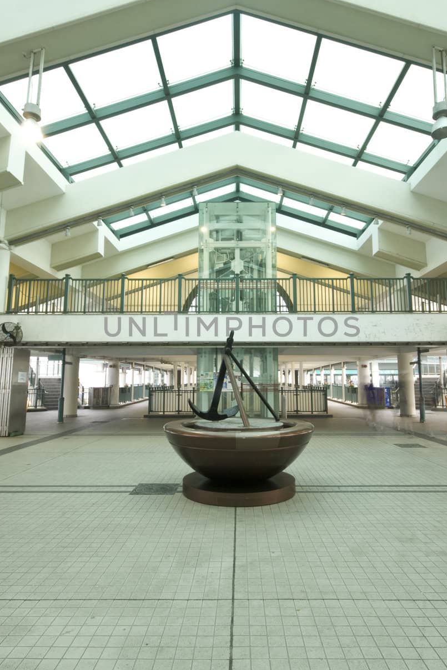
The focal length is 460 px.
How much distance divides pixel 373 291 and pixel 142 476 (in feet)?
31.7

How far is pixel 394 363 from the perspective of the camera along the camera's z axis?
181ft

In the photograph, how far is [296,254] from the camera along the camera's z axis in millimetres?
22407

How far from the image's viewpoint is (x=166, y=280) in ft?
48.1

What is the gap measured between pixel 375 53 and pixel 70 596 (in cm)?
1188

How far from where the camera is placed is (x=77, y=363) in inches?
825

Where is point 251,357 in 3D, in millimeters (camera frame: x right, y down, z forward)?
(928, 739, 15097)

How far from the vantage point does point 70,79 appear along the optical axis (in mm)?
10965

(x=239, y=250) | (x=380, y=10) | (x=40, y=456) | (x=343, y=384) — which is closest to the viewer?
(x=380, y=10)

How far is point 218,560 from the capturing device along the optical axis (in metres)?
4.21

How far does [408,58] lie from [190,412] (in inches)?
644

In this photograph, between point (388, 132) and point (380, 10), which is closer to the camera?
point (380, 10)

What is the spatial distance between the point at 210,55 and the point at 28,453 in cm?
1099

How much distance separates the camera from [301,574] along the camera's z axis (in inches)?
155

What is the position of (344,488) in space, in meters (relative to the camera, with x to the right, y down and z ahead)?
(1.88, 2.37, 7.08)

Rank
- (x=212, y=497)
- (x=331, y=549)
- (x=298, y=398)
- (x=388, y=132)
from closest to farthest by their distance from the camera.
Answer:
(x=331, y=549)
(x=212, y=497)
(x=388, y=132)
(x=298, y=398)

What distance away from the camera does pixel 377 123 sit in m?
12.9

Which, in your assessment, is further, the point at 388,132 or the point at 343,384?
the point at 343,384

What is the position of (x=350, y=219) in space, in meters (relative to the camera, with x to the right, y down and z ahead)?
(5.48, -5.00, 19.48)

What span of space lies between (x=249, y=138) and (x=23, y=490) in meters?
13.6

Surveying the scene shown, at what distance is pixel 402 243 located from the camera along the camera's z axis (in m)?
17.4

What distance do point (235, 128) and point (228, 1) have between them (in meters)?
7.66

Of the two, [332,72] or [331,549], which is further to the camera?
[332,72]
